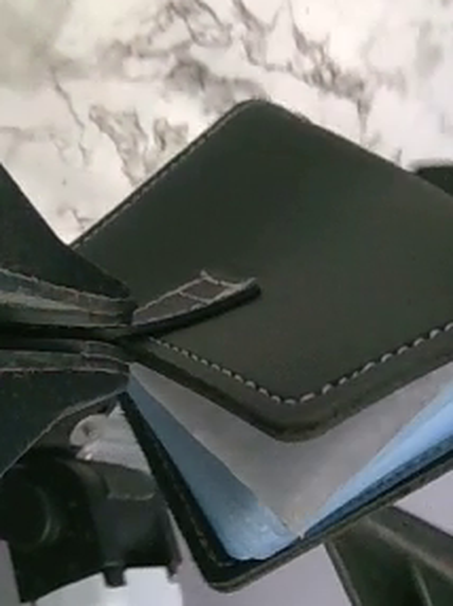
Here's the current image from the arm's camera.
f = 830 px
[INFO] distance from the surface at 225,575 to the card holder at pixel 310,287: 5 cm.
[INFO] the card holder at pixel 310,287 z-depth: 15 cm.
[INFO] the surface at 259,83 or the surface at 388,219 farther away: The surface at 259,83.
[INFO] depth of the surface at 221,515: 14 cm.
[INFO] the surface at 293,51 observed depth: 47 cm.
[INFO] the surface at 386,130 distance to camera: 56 cm.
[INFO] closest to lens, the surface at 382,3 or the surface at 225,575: The surface at 225,575.
